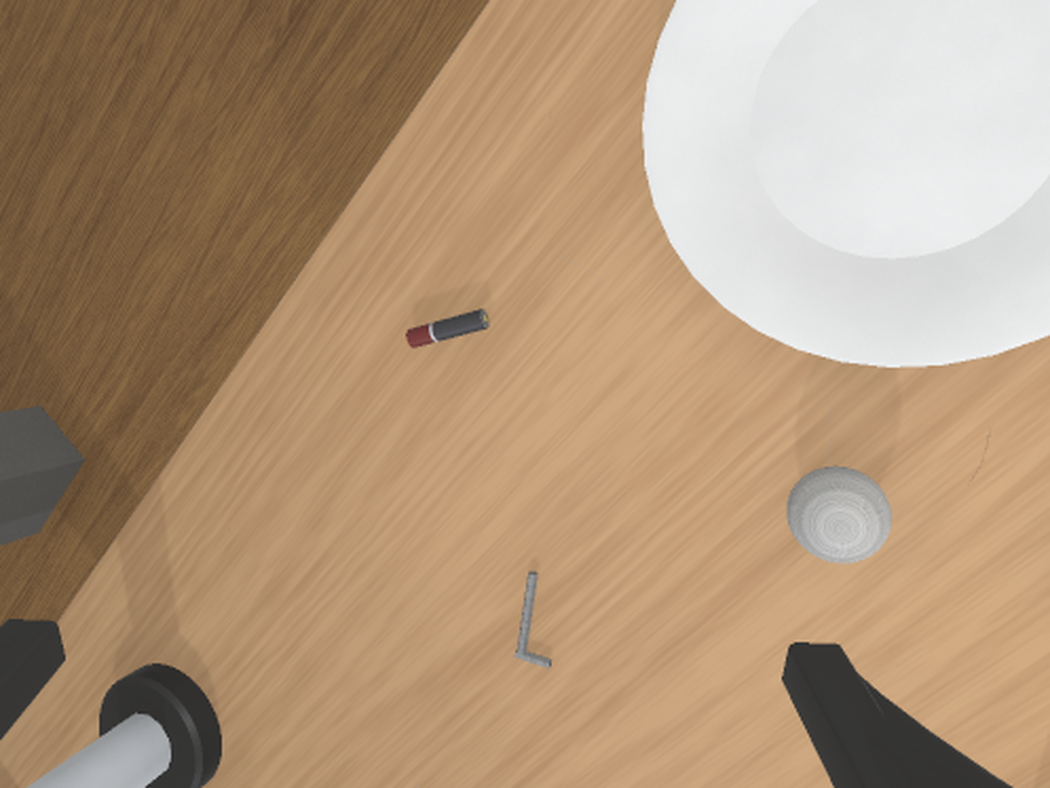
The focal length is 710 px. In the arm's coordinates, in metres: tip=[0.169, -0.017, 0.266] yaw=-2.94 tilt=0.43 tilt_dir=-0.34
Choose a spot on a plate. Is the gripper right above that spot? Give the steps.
Plate: at (924, 108)
Where the gripper would land: (677, 392)
Error right in the image ≈ 0.088 m
Error up in the image ≈ 0.123 m
Image right, in the arm's axes = (cos(yaw), sin(yaw)) = (cos(-2.94), sin(-2.94)) = (-0.980, -0.200)
Image up, in the arm's axes = (-sin(yaw), cos(yaw)) = (0.200, -0.980)
Move = error right · image right + error up · image up = 0.088 · (-0.980, -0.200) + 0.123 · (0.200, -0.980) = (-0.062, -0.138) m
Target = tip + move = (0.169, -0.017) + (-0.062, -0.138) = (0.107, -0.155) m
Length of the move = √((-0.062)² + (-0.138)²) = 0.151 m
Lined up (within 0.02 m)? 0.151 ≥ 0.02, so no
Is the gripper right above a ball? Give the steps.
Ball: at (839, 514)
Where the gripper would land: (677, 392)
Error right in the image ≈ 0.070 m
Error up in the image ≈ -0.037 m
Image right, in the arm's axes = (cos(yaw), sin(yaw)) = (cos(-2.94), sin(-2.94)) = (-0.980, -0.200)
Image up, in the arm's axes = (-sin(yaw), cos(yaw)) = (0.200, -0.980)
Move = error right · image right + error up · image up = 0.070 · (-0.980, -0.200) + (-0.037) · (0.200, -0.980) = (-0.076, 0.022) m
Target = tip + move = (0.169, -0.017) + (-0.076, 0.022) = (0.093, 0.005) m
Length of the move = √((-0.076)² + 0.022²) = 0.079 m
Lined up (within 0.02 m)? 0.079 ≥ 0.02, so no
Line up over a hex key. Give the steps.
Hex key: at (527, 626)
Where the gripper would land: (677, 392)
Error right in the image ≈ -0.068 m
Error up in the image ≈ -0.130 m
Image right, in the arm's axes = (cos(yaw), sin(yaw)) = (cos(-2.94), sin(-2.94)) = (-0.980, -0.200)
Image up, in the arm's axes = (-sin(yaw), cos(yaw)) = (0.200, -0.980)
Move = error right · image right + error up · image up = -0.068 · (-0.980, -0.200) + (-0.130) · (0.200, -0.980) = (0.041, 0.141) m
Target = tip + move = (0.169, -0.017) + (0.041, 0.141) = (0.210, 0.124) m
Length of the move = √(0.041² + 0.141²) = 0.147 m
Lined up already (within 0.02 m)? 0.147 ≥ 0.02, so no
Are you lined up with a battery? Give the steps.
Battery: at (448, 328)
Where the gripper would land: (677, 392)
Error right in the image ≈ -0.115 m
Error up in the image ≈ 0.023 m
Image right, in the arm's axes = (cos(yaw), sin(yaw)) = (cos(-2.94), sin(-2.94)) = (-0.980, -0.200)
Image up, in the arm's axes = (-sin(yaw), cos(yaw)) = (0.200, -0.980)
Move = error right · image right + error up · image up = -0.115 · (-0.980, -0.200) + 0.023 · (0.200, -0.980) = (0.117, 0.000) m
Target = tip + move = (0.169, -0.017) + (0.117, 0.000) = (0.286, -0.017) m
Length of the move = √(0.117² + 0.000²) = 0.117 m
Lined up (within 0.02 m)? 0.117 ≥ 0.02, so no
